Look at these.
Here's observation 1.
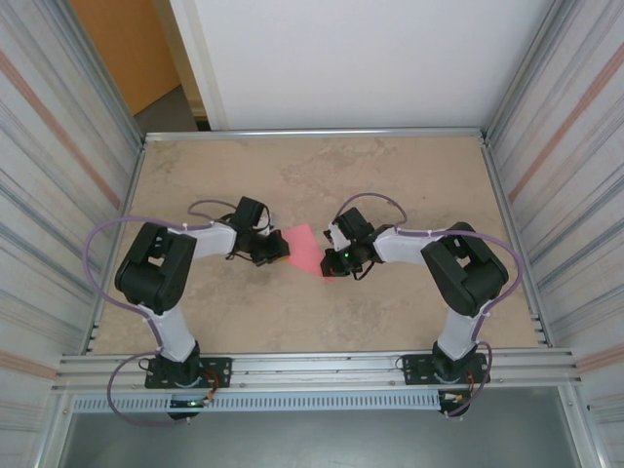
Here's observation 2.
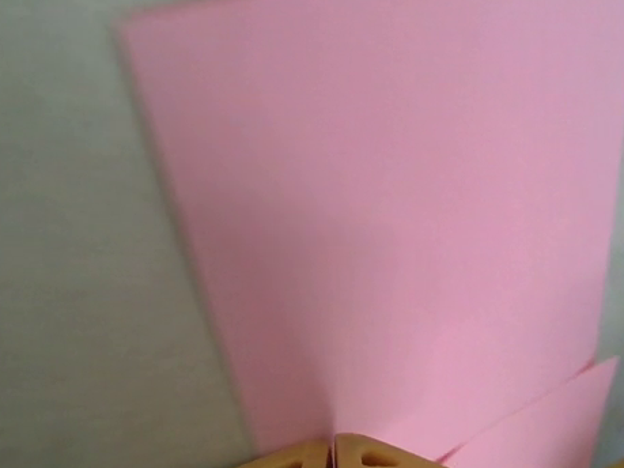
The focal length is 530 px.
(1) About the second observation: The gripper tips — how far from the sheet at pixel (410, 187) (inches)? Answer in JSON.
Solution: {"result_in": 1.9}
